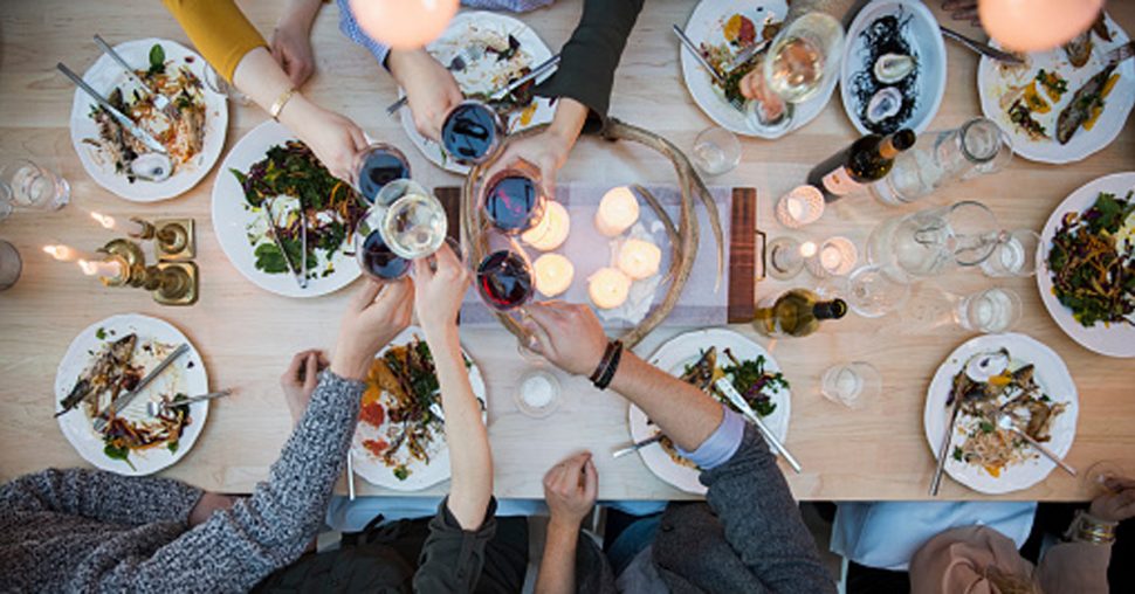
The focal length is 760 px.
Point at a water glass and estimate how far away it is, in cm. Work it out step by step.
Location: (989, 311)
Edges: (954, 316), (1019, 306)
Span in the image = sqrt((1019 - 954)^2 + (316 - 306)^2) = 66 px
Actual span: about 10.6 cm
Depth = focal length * actual span / span in the image = 760 * 10.6 / 66 = 122.1 cm
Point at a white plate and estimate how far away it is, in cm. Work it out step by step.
Location: (242, 218)
Edges: (228, 152), (305, 295)
Span in the image = sqrt((305 - 228)^2 + (295 - 152)^2) = 162 px
Actual span: about 25.4 cm
Depth = focal length * actual span / span in the image = 760 * 25.4 / 162 = 119.2 cm
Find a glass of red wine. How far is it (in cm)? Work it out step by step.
Location: (514, 199)
Edges: (501, 230), (528, 163)
Span in the image = sqrt((528 - 501)^2 + (230 - 163)^2) = 72 px
Actual span: about 10.2 cm
Depth = focal length * actual span / span in the image = 760 * 10.2 / 72 = 107.7 cm
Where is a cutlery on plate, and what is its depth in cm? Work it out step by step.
Location: (114, 111)
Edges: (57, 63), (166, 153)
Span in the image = sqrt((166 - 57)^2 + (153 - 63)^2) = 141 px
Actual span: about 22.1 cm
Depth = focal length * actual span / span in the image = 760 * 22.1 / 141 = 119.1 cm
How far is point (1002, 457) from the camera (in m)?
1.226
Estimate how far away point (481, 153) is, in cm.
108.0
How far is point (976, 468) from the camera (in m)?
1.224
